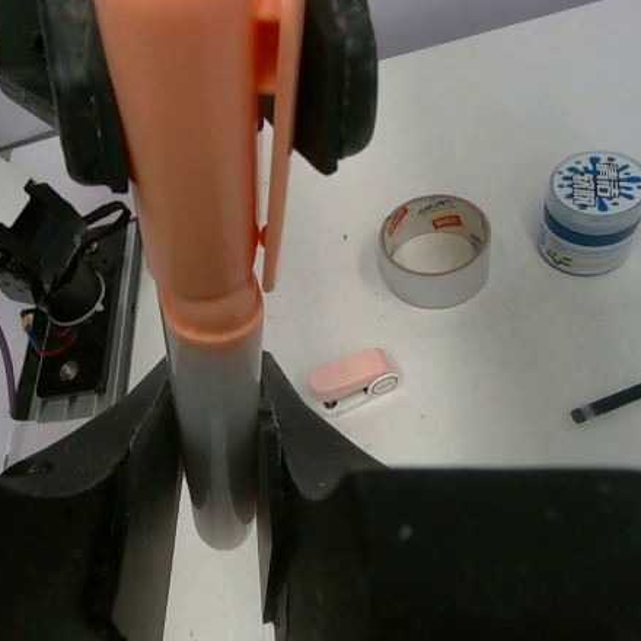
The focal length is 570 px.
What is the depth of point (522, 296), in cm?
44.4
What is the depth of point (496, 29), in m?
0.63
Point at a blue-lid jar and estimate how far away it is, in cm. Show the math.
Position in the image: (600, 188)
Opposite edges: (571, 272), (611, 152)
Apparent span = √((611 − 571)² + (272 − 152)²) = 126 px
Real span ≈ 9.0 cm
Depth = focal length × real span / apparent span = 570 × 9.0 / 126 = 40.7 cm
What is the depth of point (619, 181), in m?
0.39
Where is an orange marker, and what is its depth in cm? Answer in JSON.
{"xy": [198, 29], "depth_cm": 4.9}
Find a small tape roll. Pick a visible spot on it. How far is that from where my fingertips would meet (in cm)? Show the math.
Where the fingertips would meet: pixel (222, 363), depth ≈ 14.9 cm
Small tape roll: pixel (439, 211), depth ≈ 47.9 cm
Forward = object depth − fingertip depth = 47.9 − 14.9 = 33.0 cm
Right of the fingertips ≈ 16.8 cm
Down from the fingertips ≈ -9.0 cm
Straight-line distance = √(forward² + right² + down²) = √(33.0² + 16.8² + (-9.0)²) = 38.1 cm
